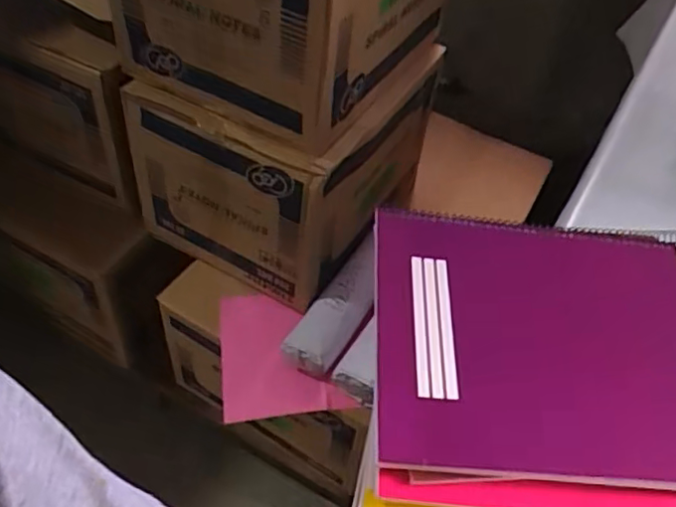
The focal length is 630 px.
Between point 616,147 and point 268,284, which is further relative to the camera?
point 268,284

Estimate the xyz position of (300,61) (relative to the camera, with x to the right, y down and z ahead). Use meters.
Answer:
(-0.040, -0.208, 0.677)

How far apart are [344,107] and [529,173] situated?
62.2cm

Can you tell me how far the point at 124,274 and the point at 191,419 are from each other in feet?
1.04

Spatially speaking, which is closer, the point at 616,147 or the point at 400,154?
the point at 616,147

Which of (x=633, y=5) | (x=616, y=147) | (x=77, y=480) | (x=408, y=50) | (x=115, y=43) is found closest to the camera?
(x=77, y=480)

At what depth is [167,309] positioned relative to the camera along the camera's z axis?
0.95 meters

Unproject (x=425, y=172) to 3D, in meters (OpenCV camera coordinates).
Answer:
(0.183, -0.168, 1.299)

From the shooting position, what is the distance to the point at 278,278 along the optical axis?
3.003ft

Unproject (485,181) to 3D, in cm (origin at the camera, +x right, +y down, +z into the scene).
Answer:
(30.7, -15.0, 130.1)

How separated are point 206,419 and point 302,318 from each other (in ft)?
1.17

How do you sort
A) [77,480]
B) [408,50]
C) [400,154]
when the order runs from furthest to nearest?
[400,154]
[408,50]
[77,480]

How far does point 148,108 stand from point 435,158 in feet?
2.07

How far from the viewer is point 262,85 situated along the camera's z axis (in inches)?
28.81

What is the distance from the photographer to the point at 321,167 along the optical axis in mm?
767

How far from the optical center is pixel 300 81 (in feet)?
2.29

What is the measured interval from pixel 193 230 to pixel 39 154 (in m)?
0.31

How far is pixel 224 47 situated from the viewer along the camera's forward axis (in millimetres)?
724

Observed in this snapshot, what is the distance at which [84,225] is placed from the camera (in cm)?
101.3

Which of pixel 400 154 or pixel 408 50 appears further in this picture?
pixel 400 154

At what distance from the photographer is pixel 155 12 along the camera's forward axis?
2.397 feet

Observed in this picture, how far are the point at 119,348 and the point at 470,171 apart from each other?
0.76 meters

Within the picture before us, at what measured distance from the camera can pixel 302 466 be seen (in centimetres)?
106.9
